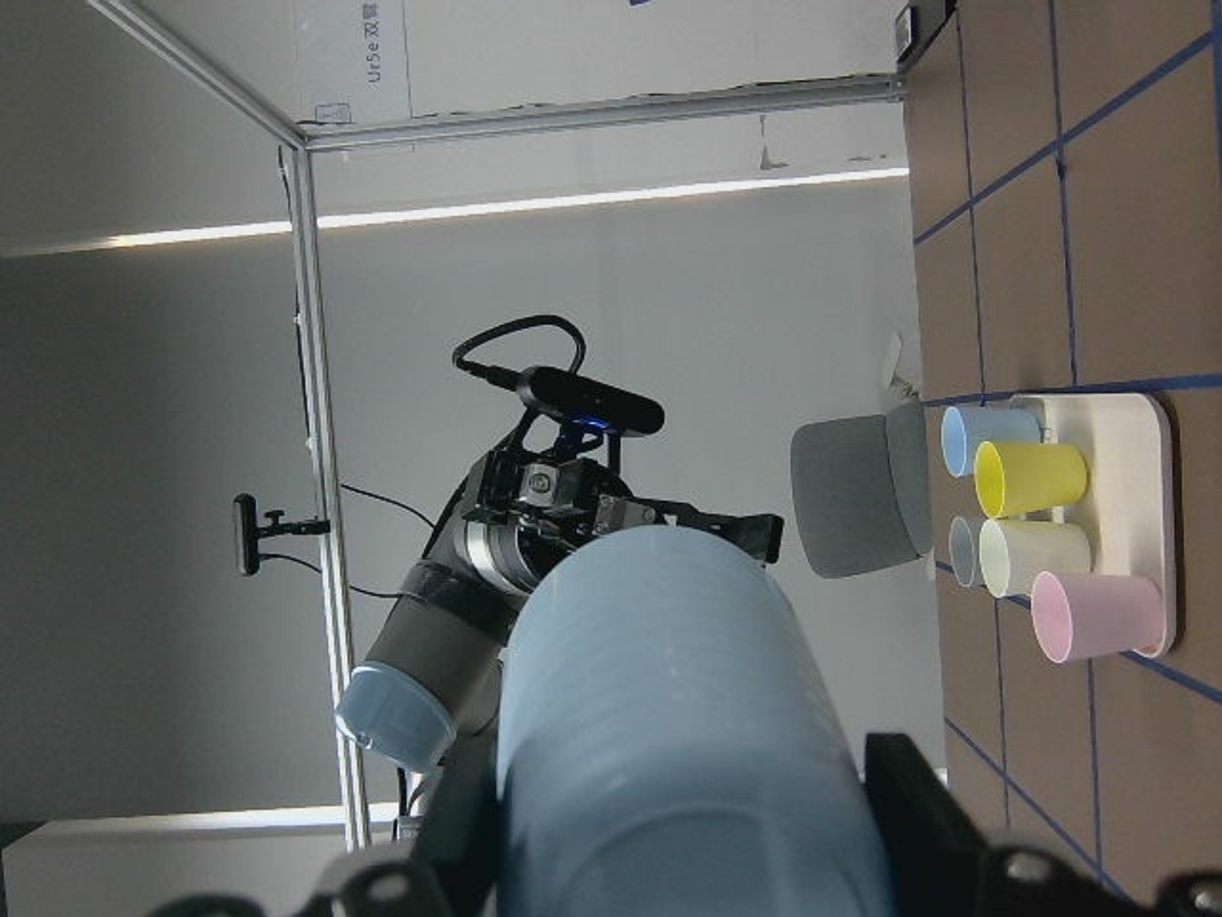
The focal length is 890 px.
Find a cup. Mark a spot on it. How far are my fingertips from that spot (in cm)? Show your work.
Where the fingertips would meet: at (680, 778), depth ≈ 16.0 cm
Cup: at (1083, 616), depth ≈ 71.2 cm
Forward = object depth - fingertip depth = 71.2 - 16.0 = 55.2 cm
Right of the fingertips ≈ 36.4 cm
Down from the fingertips ≈ 6.9 cm
Straight-line distance = √(forward² + right² + down²) = √(55.2² + 36.4² + 6.9²) = 66.5 cm
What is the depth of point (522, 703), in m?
0.157
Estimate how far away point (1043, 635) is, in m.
0.765
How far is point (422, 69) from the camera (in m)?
2.522
